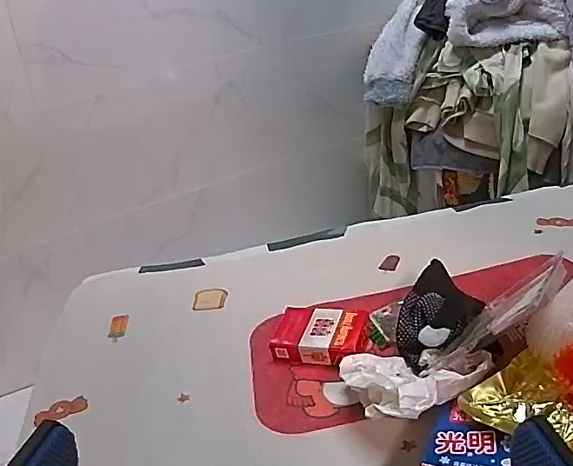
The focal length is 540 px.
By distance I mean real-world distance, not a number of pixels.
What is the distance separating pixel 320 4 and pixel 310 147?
14.52 inches

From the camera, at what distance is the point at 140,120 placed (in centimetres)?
120.4

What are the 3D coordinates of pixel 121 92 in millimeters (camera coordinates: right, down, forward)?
(-377, -326, 1163)

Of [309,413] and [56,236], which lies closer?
[309,413]

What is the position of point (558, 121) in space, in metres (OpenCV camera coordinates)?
(0.500, -0.213, 0.886)

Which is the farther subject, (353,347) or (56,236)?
(56,236)

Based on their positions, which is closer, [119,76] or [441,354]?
[441,354]

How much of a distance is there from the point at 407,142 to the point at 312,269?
682mm

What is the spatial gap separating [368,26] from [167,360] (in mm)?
1057

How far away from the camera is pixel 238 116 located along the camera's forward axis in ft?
4.209

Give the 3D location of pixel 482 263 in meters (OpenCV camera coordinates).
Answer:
(0.229, 0.034, 0.600)

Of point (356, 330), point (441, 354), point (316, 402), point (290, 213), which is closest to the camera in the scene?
point (441, 354)

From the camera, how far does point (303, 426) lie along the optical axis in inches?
17.11

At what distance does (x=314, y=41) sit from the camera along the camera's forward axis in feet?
4.174

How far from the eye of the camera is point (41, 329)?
129.2 centimetres

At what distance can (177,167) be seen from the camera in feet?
4.185

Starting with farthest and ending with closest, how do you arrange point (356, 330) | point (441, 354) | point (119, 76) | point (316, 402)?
point (119, 76) > point (356, 330) > point (316, 402) > point (441, 354)

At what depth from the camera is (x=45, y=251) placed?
48.39 inches

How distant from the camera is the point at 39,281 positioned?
124.9cm

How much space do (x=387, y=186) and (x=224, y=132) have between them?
42.5cm

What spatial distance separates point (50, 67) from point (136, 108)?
0.743 ft

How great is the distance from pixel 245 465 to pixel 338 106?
3.586ft

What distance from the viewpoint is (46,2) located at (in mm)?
1024
